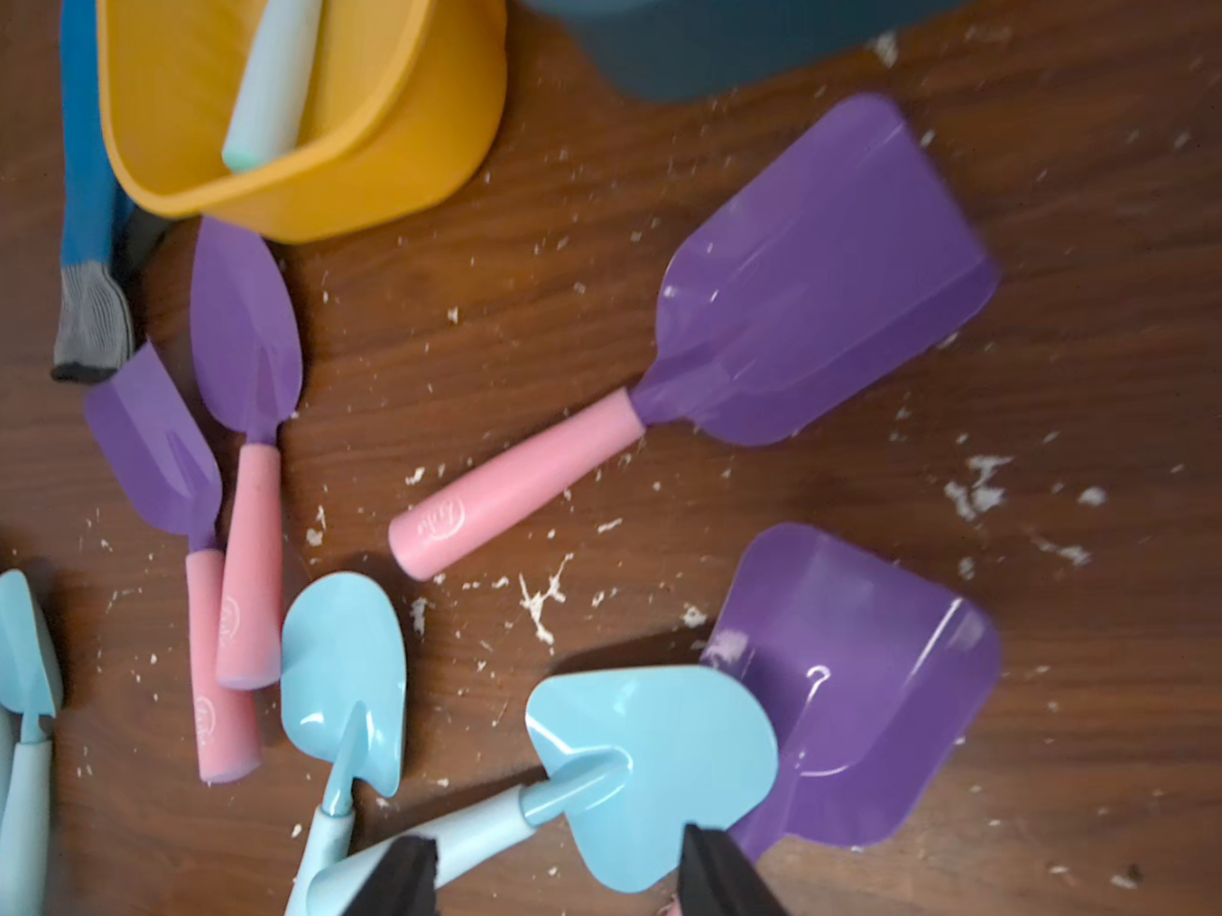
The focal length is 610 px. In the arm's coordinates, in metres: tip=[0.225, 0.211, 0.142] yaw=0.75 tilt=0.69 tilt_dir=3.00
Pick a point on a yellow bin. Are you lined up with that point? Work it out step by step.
Yellow bin: at (404, 105)
Spot straight below the gripper: (700, 707)
Error right in the picture ≈ -0.076 m
Error up in the picture ≈ 0.178 m
Picture right, in the arm's axes = (cos(yaw), sin(yaw)) = (cos(0.75), sin(0.75)) = (0.732, 0.682)
Picture up, in the arm's axes = (-sin(yaw), cos(yaw)) = (-0.682, 0.732)
Move = error right × picture right + error up × picture up = -0.076 × (0.732, 0.682) + 0.178 × (-0.682, 0.732) = (-0.177, 0.078) m
Goal = tip + move = (0.225, 0.211) + (-0.177, 0.078) = (0.048, 0.289) m
Length of the move = √((-0.177)² + 0.078²) = 0.193 m
Lined up (within 0.02 m)? 0.193 ≥ 0.02, so no
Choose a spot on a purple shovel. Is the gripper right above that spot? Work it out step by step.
Purple shovel: at (837, 266)
Spot straight below the gripper: (700, 707)
Error right in the picture ≈ 0.043 m
Error up in the picture ≈ 0.127 m
Picture right, in the arm's axes = (cos(yaw), sin(yaw)) = (cos(0.75), sin(0.75)) = (0.732, 0.682)
Picture up, in the arm's axes = (-sin(yaw), cos(yaw)) = (-0.682, 0.732)
Move = error right × picture right + error up × picture up = 0.043 × (0.732, 0.682) + 0.127 × (-0.682, 0.732) = (-0.055, 0.122) m
Goal = tip + move = (0.225, 0.211) + (-0.055, 0.122) = (0.170, 0.333) m
Length of the move = √((-0.055)² + 0.122²) = 0.134 m
Lined up (within 0.02 m)? 0.134 ≥ 0.02, so no
